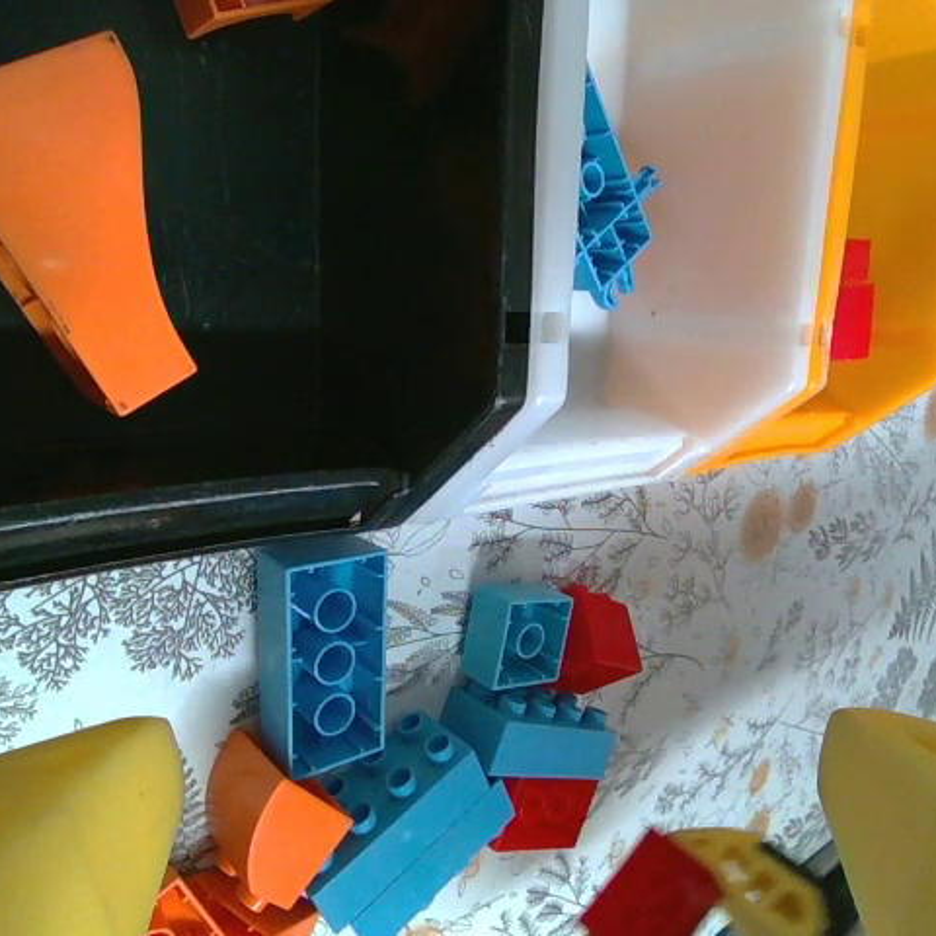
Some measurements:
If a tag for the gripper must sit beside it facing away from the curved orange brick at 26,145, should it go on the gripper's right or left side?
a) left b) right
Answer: b
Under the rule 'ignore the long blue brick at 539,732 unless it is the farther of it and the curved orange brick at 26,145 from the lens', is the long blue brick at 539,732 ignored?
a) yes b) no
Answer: b
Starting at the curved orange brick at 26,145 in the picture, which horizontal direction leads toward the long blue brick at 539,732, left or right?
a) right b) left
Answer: a
